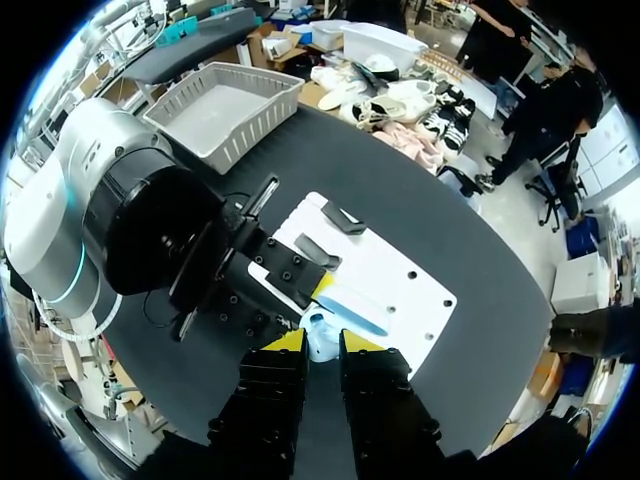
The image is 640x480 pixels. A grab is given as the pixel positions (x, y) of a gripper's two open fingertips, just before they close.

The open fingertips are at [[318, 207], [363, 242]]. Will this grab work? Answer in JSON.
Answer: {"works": true}

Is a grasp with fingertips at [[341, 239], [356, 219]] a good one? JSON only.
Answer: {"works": true}

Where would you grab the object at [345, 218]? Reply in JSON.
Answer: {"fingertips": [[333, 234], [349, 213]]}

